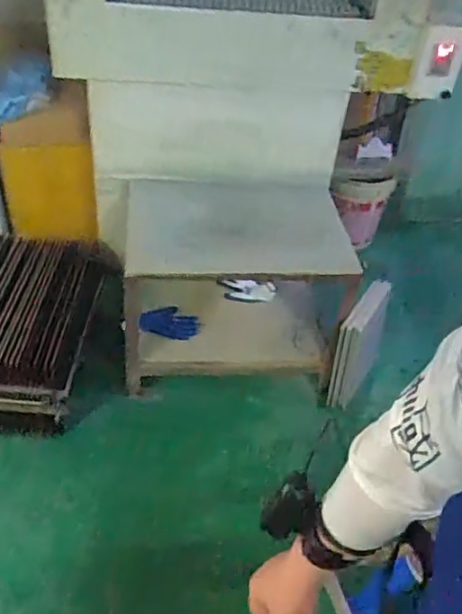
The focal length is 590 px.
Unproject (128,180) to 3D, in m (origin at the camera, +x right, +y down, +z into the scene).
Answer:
(-0.310, -0.383, 1.792)

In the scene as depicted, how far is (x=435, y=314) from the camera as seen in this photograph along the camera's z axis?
1856mm

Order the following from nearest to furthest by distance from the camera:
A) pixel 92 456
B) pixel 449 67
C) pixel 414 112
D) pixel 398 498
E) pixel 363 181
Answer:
pixel 398 498 < pixel 449 67 < pixel 92 456 < pixel 414 112 < pixel 363 181

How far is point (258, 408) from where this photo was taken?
1831mm

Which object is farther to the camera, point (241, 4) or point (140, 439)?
point (241, 4)

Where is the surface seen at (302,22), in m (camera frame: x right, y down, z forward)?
(0.174, -0.698, 1.436)

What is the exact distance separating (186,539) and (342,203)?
3.811 ft

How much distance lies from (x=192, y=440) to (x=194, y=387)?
0.16 metres

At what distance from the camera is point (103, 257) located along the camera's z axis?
5.920 feet

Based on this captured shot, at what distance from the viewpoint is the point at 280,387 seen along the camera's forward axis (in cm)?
181.5

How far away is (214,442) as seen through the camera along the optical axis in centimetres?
184.2

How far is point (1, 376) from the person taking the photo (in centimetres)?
159.9

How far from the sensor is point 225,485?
181.8 cm

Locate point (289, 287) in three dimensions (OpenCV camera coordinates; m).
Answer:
(0.185, -0.062, 1.870)

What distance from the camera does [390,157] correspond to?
2.19 metres

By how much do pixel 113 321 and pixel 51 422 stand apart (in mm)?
342

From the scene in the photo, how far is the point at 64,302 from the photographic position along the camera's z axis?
176.2 centimetres

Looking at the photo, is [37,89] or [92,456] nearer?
[37,89]

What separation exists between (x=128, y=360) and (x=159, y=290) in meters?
0.23

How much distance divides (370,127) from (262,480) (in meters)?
1.18

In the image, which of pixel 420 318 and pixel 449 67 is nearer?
pixel 449 67

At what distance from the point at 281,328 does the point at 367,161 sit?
77.1cm

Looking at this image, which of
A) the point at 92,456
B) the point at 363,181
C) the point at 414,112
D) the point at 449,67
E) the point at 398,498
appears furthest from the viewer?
the point at 363,181
